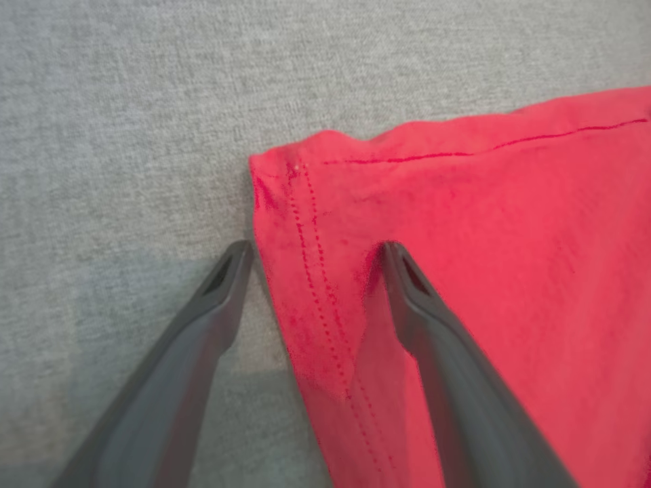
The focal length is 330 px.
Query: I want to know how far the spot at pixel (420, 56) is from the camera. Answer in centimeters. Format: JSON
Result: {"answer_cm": 11}
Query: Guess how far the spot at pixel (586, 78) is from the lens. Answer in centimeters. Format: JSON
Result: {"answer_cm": 14}
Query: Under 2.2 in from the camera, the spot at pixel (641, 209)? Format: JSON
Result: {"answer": false}
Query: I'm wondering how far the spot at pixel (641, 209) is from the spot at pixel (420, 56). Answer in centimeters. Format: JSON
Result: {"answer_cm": 11}
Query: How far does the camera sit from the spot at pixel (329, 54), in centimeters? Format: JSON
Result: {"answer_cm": 10}
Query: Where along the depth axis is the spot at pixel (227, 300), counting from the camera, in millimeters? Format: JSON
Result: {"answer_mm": 77}
